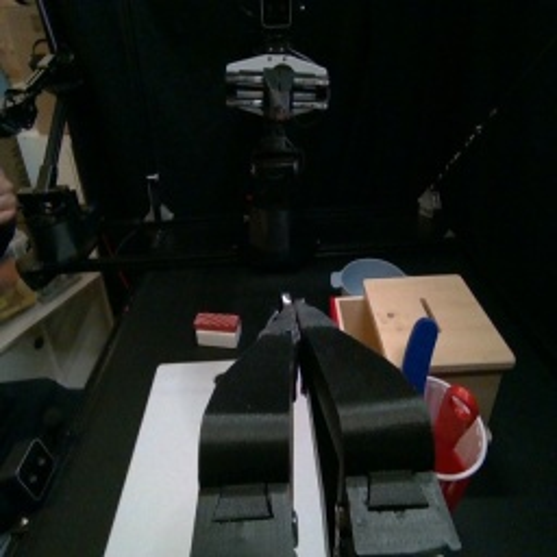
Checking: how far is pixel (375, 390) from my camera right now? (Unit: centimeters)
7.9 cm
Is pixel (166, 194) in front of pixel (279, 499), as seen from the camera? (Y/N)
N
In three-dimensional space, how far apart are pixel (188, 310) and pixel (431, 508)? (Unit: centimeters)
61.6 cm
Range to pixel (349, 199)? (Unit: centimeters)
93.7 cm
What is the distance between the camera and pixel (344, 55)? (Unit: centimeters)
79.5 cm
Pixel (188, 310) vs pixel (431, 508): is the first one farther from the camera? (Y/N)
Y
